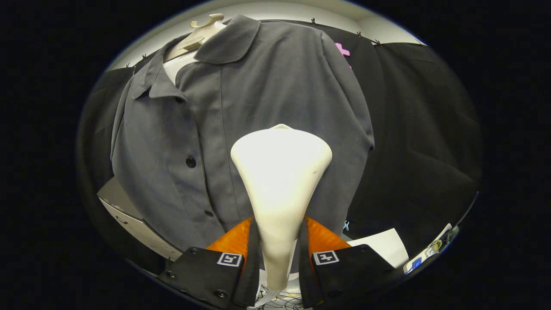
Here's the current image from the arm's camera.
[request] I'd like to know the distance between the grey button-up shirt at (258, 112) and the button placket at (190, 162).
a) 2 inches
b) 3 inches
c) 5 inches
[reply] c
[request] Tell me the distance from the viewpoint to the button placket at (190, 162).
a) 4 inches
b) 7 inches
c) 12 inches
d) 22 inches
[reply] b
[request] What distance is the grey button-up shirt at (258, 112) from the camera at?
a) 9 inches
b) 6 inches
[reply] b
